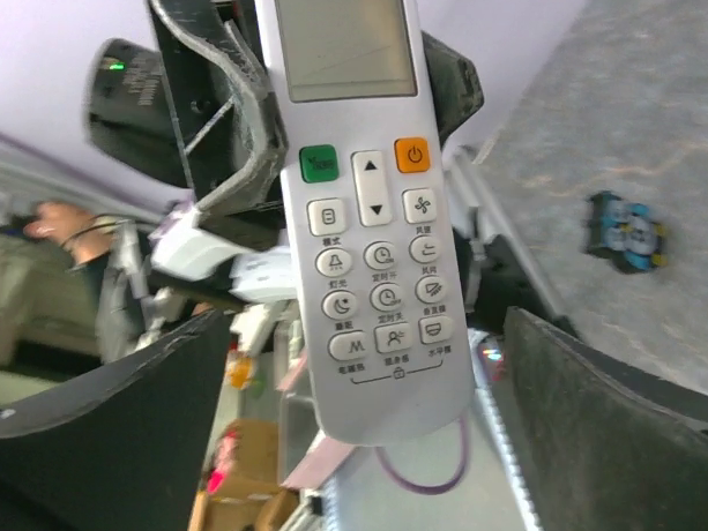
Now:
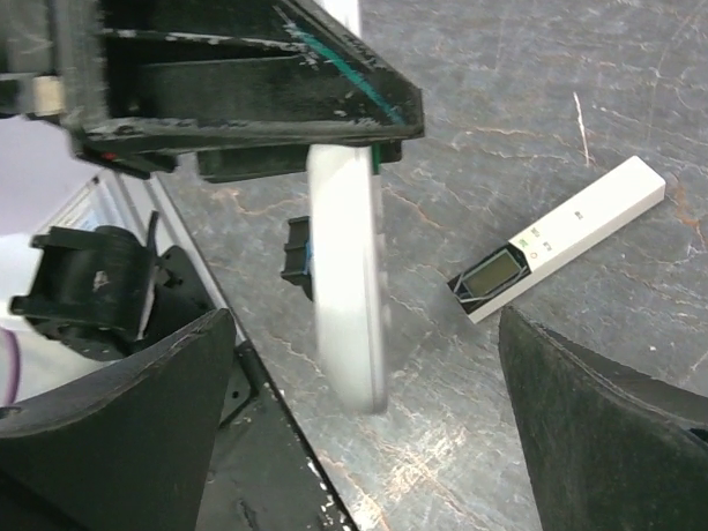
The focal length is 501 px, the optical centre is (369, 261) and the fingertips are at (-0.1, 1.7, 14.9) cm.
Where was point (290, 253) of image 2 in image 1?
[593, 228]
